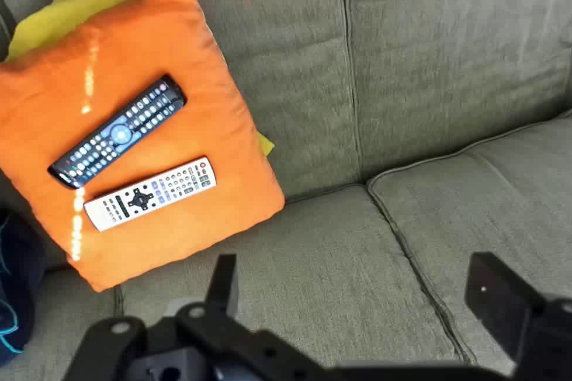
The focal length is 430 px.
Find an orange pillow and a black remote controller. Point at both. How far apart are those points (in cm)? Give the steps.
Orange pillow: at (225, 204), depth ≈ 71.3 cm
Black remote controller: at (116, 133), depth ≈ 58.7 cm
Gap in the image plane ≈ 16.5 cm
Depth gap = 71.3 - 58.7 = 12.6 cm
Straight-line distance = sqrt(gap in the image plane^2 + depth gap^2) = sqrt(16.5^2 + 12.6^2) = 20.8 cm
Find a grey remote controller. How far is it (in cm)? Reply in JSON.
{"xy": [149, 193], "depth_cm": 64.2}
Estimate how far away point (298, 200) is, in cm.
96.8
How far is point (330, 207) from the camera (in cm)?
92.3
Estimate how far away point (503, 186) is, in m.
0.896
